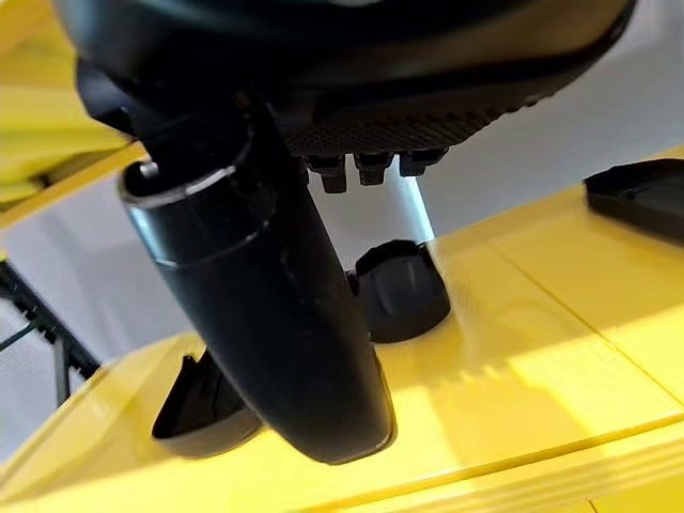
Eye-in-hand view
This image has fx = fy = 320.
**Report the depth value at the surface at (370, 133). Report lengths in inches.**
approximately 2.8in

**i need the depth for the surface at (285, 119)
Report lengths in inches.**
approximately 2.4in

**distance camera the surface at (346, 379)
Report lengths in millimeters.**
approximately 79mm

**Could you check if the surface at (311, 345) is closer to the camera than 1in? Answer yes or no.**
no

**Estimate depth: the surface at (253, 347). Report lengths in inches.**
approximately 2.6in

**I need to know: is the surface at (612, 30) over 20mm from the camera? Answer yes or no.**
yes

